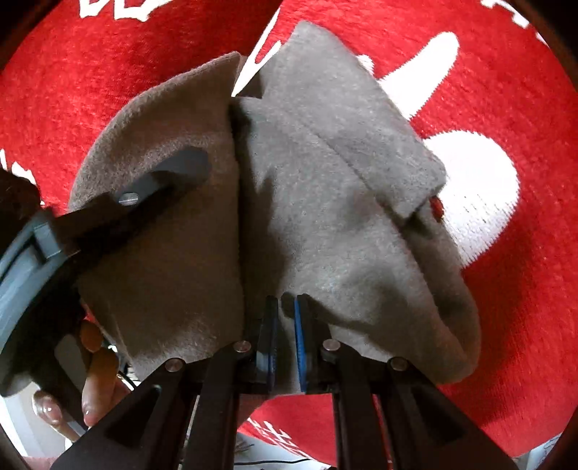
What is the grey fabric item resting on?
The grey fabric item is on a red cloth with white shapes on it.
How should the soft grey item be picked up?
Pinch a raised fold of the fabric and lift it slowly so that it doesn't slip out.
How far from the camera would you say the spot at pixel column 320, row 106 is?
4.8 inches
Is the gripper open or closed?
Nearly closed
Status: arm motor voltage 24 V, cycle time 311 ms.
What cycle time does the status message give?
The cycle time given is 311 ms.
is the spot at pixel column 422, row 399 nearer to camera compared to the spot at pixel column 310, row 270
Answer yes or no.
yes
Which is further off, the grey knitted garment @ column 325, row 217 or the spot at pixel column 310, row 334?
the grey knitted garment @ column 325, row 217
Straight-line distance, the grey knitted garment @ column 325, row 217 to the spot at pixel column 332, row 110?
2.7 inches
